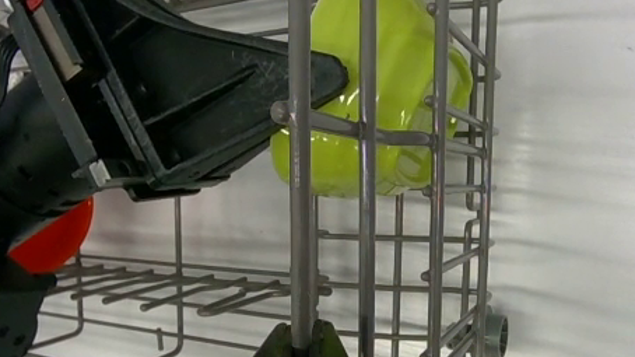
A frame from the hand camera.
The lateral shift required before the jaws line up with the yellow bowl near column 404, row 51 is 3.5 centimeters right.
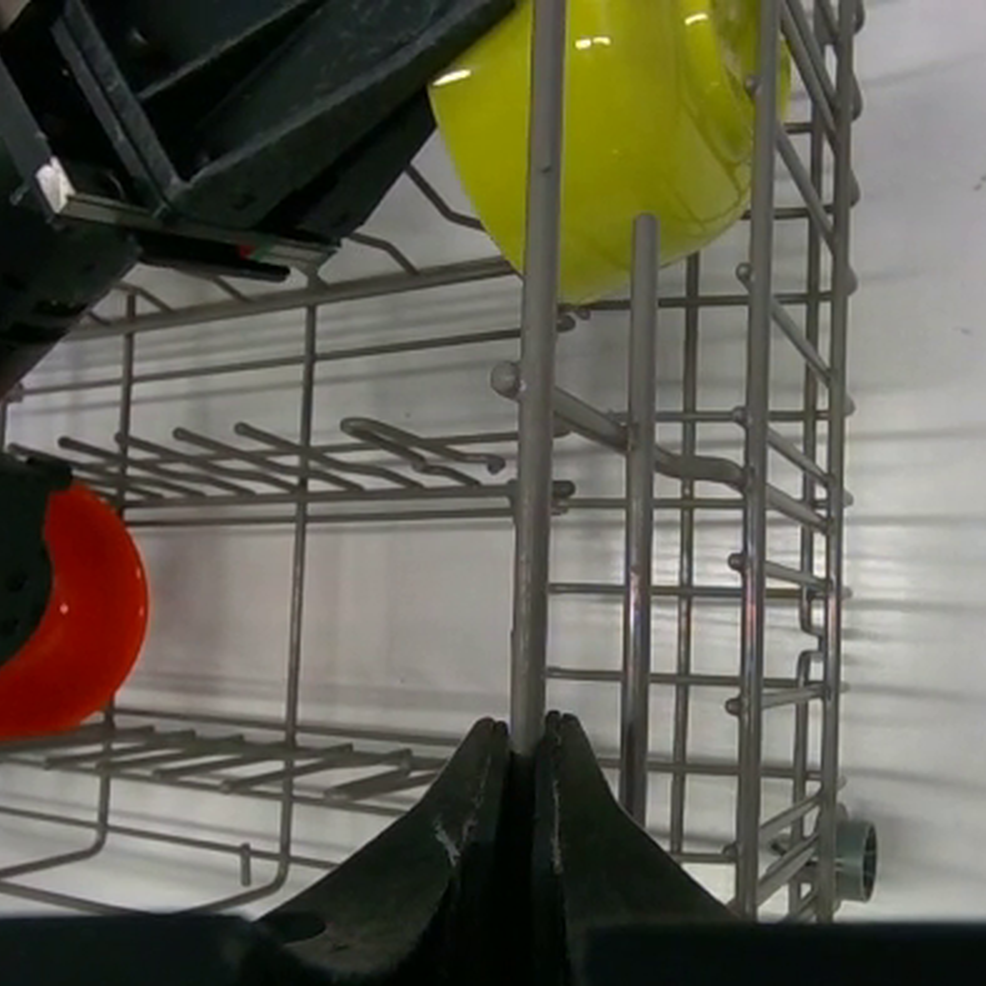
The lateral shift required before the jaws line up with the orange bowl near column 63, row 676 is 19.2 centimeters left.
